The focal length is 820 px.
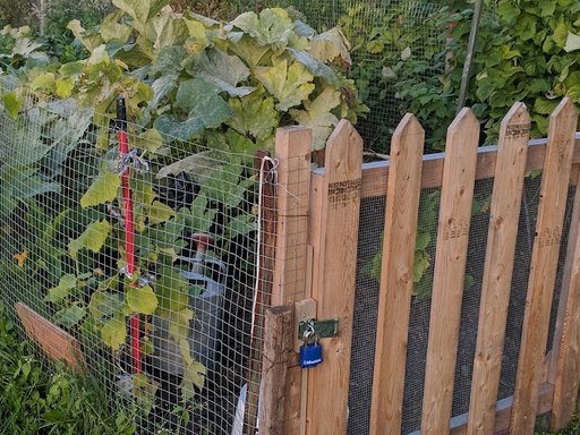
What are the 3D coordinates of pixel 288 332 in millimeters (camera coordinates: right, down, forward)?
(-5, 338, 2425)

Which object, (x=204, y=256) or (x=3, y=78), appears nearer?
(x=204, y=256)

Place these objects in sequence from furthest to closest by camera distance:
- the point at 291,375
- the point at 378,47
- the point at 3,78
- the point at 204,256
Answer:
the point at 378,47 → the point at 3,78 → the point at 204,256 → the point at 291,375

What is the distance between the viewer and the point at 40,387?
11.2 feet

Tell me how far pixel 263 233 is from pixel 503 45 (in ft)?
6.39

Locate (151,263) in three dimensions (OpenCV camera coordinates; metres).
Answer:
(-0.50, 0.17, 2.98)

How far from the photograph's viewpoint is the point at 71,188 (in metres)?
3.46

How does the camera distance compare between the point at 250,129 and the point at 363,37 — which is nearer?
the point at 250,129

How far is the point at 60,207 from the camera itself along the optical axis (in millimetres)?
3568

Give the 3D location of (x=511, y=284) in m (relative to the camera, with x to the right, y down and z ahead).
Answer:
(0.81, 0.25, 3.05)

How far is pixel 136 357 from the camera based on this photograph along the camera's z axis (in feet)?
10.0

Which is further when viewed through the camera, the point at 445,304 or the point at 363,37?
the point at 363,37

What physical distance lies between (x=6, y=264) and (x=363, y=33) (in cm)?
374

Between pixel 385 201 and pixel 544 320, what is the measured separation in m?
0.97

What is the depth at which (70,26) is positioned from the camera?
3943 mm

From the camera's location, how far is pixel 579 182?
309cm

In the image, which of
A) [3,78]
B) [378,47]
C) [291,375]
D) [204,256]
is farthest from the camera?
[378,47]

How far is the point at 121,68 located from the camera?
340 cm

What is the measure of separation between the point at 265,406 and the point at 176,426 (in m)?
0.69

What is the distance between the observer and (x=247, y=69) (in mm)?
3301

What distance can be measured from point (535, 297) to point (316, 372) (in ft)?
3.24

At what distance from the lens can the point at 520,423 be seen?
318cm

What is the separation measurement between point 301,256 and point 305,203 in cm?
16
